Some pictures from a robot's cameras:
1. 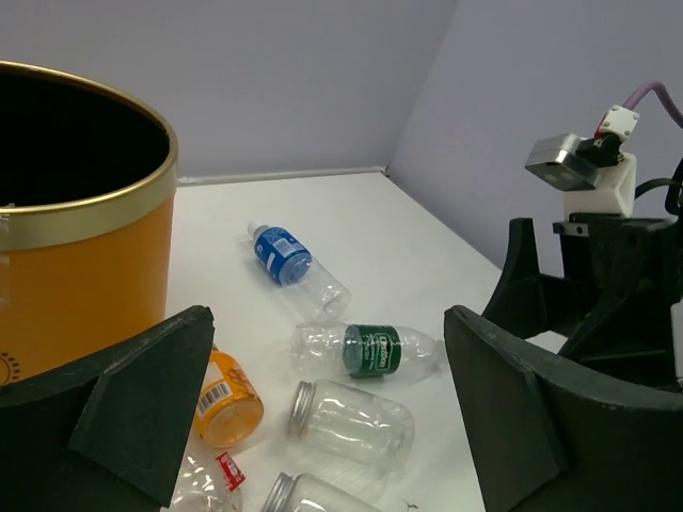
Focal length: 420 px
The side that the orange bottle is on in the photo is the left.
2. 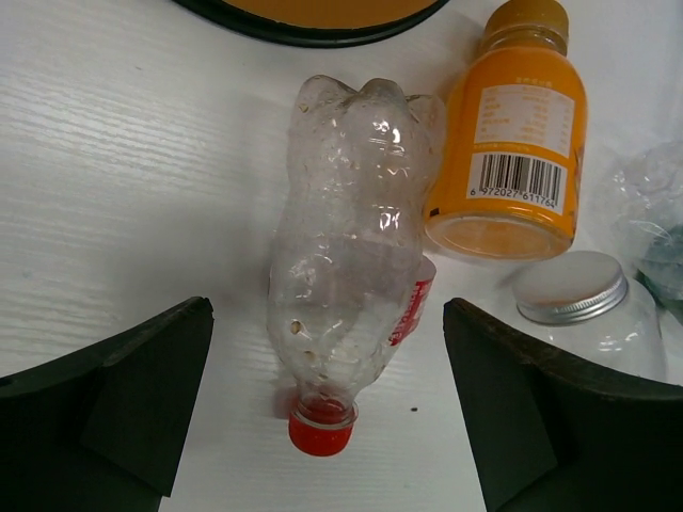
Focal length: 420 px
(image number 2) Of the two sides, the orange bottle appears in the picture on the right.
